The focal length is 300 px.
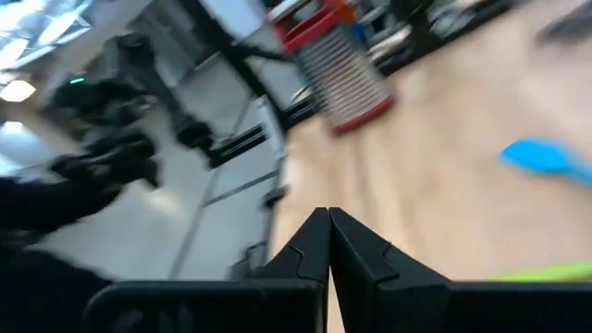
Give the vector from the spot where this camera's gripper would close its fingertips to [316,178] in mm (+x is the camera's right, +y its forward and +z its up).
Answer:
(25, 449, 1)

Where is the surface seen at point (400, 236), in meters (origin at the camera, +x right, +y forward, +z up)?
(0.128, 0.372, -0.084)

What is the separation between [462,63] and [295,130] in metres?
0.38

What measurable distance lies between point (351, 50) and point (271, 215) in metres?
0.33

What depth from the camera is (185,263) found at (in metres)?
2.24

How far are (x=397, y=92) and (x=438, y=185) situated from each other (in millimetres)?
265

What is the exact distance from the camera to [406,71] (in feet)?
2.04

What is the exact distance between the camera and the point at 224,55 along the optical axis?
0.64m

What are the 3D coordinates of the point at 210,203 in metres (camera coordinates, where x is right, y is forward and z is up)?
(-0.784, 2.681, -0.307)

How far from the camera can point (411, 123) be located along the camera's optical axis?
0.50m

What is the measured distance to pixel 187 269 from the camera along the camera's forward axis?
2.17m

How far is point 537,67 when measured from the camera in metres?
0.42

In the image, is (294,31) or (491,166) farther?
(294,31)

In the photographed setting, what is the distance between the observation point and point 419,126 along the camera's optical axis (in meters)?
0.49

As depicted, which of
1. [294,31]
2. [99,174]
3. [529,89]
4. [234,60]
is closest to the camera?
[529,89]

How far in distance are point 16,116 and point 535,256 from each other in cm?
541.5

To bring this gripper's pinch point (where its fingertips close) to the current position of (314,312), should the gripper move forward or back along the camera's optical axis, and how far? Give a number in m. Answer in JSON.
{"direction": "back", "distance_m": 0.074}

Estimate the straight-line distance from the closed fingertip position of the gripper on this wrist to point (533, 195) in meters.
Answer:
0.31

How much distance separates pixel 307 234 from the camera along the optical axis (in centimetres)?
8.1

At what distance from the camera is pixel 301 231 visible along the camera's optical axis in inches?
3.24

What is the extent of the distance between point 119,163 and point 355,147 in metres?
0.46

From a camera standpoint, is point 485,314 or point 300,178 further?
point 300,178

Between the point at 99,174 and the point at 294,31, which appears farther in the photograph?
the point at 99,174

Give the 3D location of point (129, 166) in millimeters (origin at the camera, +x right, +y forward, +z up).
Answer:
(-332, 588, 6)

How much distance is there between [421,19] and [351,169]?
0.34 meters

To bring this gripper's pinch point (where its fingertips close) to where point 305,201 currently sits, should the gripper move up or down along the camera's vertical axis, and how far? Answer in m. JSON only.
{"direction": "down", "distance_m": 0.039}

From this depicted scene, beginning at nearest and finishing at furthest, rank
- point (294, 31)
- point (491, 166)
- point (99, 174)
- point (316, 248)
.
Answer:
point (316, 248)
point (491, 166)
point (294, 31)
point (99, 174)
